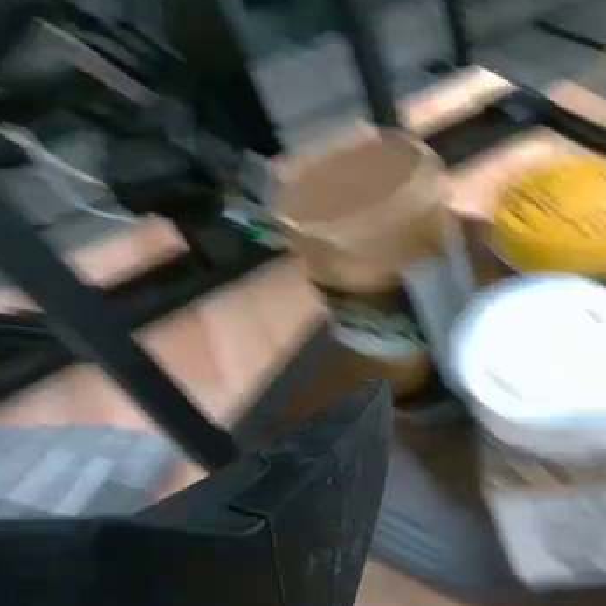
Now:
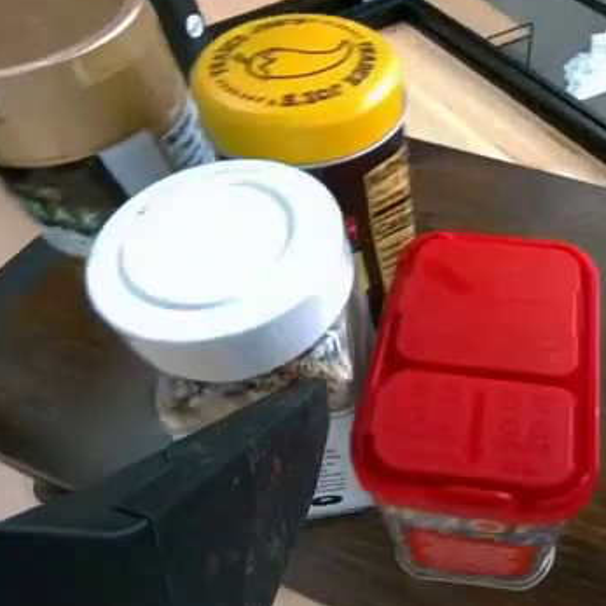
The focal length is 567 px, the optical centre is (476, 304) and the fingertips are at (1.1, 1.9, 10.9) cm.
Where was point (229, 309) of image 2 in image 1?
[584, 405]
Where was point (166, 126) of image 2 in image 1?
[442, 248]
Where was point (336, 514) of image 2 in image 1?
[594, 585]
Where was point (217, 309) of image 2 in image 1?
[567, 401]
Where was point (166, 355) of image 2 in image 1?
[528, 438]
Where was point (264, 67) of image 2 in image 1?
[550, 206]
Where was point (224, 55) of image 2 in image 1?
[519, 199]
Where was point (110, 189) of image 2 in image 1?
[401, 300]
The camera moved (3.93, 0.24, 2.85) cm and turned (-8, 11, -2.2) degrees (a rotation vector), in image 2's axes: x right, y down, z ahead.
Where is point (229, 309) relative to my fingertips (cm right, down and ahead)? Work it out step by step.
In image 1: (584, 405)
Lens distortion: small
Corrected for the turn = (584, 405) rotated by (8, -11, 2.2) degrees = (471, 325)
Disparity in x = 471 - 229 = 242 px
Pixels from centre = 471 - 476 = -5 px
Depth = (focal length * move right - pixels from centre * move ahead) / disparity = (567 * 3.93 - (-5) * 2.85) / 242 = (2228.31 - (-14.25)) / 242 = 2242.56 / 242 = 9.3 cm
Right of the camera = (x - centre x) * depth / focal length = (229 - 476) * 9.3 / 567 = -4.1 cm
Down from the camera = (y - centre y) * depth / focal length = (309 - 304) * 9.3 / 567 = 0.1 cm
From the fingertips = (right, down, depth) - fingertips = (-4.1, 0.1, 9.3) - (1.1, 1.9, 10.9) = (-5.2, -1.8, -1.6) cm
Between the fingers? no
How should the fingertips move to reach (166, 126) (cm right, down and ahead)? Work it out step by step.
In image 1: (442, 248)
Lens distortion: small
Corrected for the turn = (442, 248) rotated by (8, -11, 2.2) degrees = (332, 160)
Disparity in x = 332 - 166 = 166 px
Pixels from centre = 332 - 476 = -144 px
Depth = (focal length * move right - pixels from centre * move ahead) / disparity = (567 * 3.93 - (-144) * 2.85) / 166 = (2228.31 - (-410.4)) / 166 = 2638.71 / 166 = 15.9 cm
Right of the camera = (x - centre x) * depth / focal length = (166 - 476) * 15.9 / 567 = -8.7 cm
Down from the camera = (y - centre y) * depth / focal length = (126 - 304) * 15.9 / 567 = -5.0 cm
From the fingertips = (right, down, depth) - fingertips = (-8.7, -5.0, 15.9) - (1.1, 1.9, 10.9) = (-9.8, -6.9, 5.0) cm
Between the fingers? no
